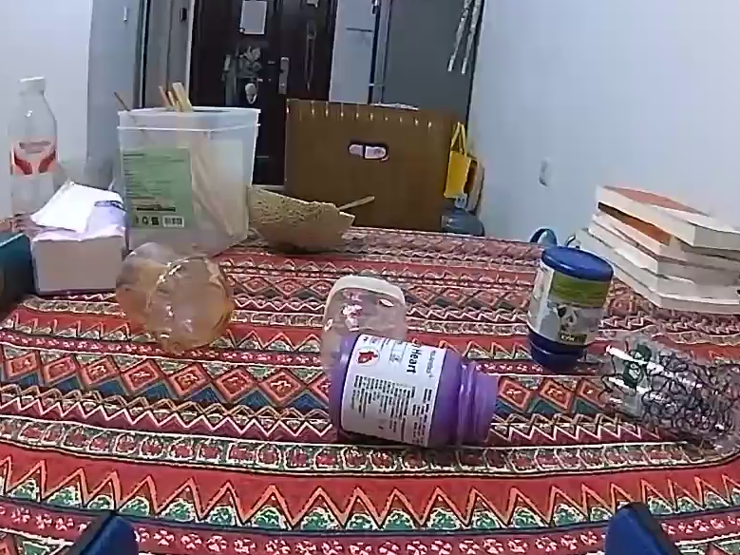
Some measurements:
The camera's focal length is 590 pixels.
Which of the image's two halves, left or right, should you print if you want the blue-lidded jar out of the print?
left
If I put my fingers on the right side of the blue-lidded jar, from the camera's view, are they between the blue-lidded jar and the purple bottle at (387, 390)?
no
